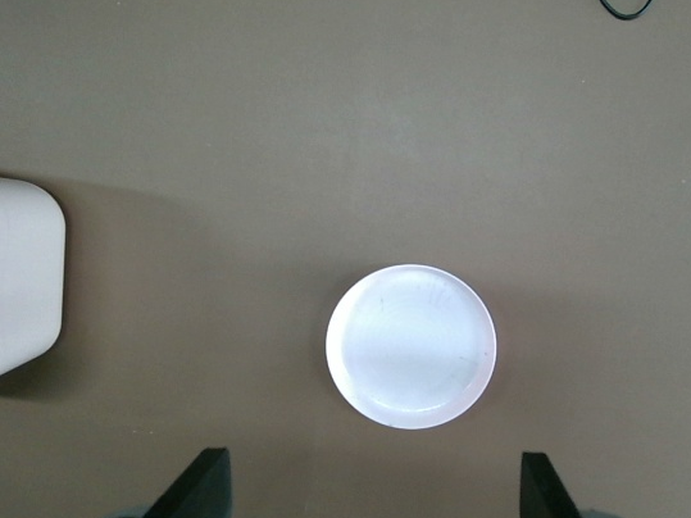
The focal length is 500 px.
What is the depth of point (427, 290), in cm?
54.3
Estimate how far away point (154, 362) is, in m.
0.567
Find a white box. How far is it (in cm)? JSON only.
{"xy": [26, 275], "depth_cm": 47.3}
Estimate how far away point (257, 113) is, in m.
0.522
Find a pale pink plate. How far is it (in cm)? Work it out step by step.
Location: (410, 345)
Edges: (326, 346), (496, 346)
Size in the image = 496 - 326 = 170 px
Real size ≈ 18.6 cm
Distance from the camera = focal length × real size / size in the image = 500 × 18.6 / 170 = 54.7 cm
